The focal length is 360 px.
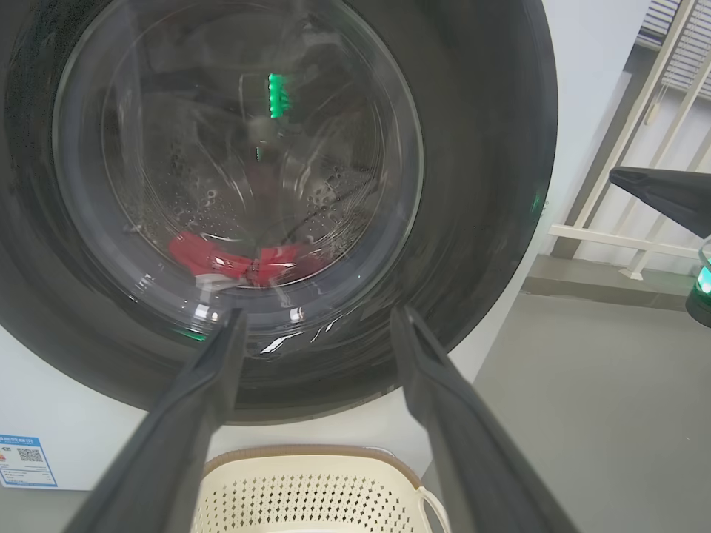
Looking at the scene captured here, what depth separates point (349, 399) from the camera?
0.364m

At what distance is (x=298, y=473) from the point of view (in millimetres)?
450

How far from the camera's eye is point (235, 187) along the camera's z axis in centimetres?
36.3

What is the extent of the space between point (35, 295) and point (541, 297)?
4.631ft

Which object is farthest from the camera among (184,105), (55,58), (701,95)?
(701,95)

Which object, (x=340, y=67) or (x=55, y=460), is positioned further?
(x=55, y=460)

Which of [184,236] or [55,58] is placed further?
[184,236]

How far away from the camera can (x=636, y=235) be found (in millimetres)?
1500

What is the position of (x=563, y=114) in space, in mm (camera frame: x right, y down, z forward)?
(177, -130, 316)

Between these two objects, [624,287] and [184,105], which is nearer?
[184,105]

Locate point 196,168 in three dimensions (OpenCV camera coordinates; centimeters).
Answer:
(-15.8, -9.8, 34.3)

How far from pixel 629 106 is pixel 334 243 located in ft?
4.567

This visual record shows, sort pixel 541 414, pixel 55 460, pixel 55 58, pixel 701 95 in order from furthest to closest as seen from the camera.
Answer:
1. pixel 701 95
2. pixel 541 414
3. pixel 55 460
4. pixel 55 58

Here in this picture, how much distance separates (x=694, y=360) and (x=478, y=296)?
1.208 m

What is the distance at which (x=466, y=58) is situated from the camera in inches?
9.86

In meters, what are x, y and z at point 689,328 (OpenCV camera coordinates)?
(1.130, 0.209, 1.285)

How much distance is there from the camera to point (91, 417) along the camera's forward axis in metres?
0.372

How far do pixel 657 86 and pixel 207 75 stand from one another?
1509 millimetres

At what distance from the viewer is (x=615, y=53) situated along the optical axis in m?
0.299

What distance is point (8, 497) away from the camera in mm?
413

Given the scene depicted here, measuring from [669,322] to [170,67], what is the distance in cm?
164.7

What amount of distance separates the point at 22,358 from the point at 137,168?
0.735 ft

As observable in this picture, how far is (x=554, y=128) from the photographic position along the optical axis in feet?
0.889
